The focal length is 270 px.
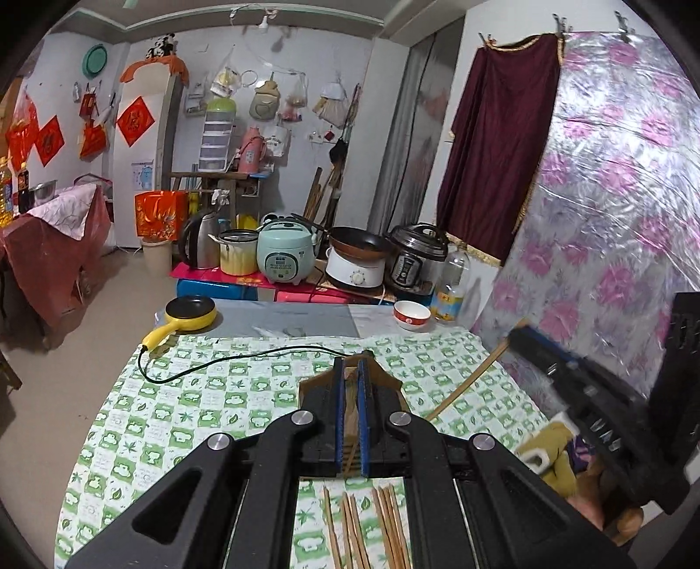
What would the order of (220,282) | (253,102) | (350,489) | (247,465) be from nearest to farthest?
(247,465) → (350,489) → (220,282) → (253,102)

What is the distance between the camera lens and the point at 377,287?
104.0 cm

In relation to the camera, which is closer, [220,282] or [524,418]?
[524,418]

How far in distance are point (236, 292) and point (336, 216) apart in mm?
1583

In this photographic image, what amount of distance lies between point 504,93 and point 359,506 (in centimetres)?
132.6

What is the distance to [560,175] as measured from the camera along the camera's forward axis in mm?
521

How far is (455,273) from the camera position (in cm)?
86.7

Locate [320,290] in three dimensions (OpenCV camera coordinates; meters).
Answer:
(-0.115, -0.029, 0.992)

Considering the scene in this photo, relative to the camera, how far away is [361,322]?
830 millimetres

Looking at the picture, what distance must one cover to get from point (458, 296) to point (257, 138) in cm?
179.0

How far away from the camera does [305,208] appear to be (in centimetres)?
238.9

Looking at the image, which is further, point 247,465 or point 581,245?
point 581,245

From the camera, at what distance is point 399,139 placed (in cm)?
202.6

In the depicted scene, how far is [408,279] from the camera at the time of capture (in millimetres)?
1017

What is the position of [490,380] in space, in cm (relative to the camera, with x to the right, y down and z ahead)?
(37.3, 22.1, 63.2)

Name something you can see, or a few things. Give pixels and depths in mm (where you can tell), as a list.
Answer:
- brown slatted wooden utensil holder (384, 376)
- green-and-white checked tablecloth (184, 394): 421 mm

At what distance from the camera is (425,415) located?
50.1 cm

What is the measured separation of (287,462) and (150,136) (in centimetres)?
249.6
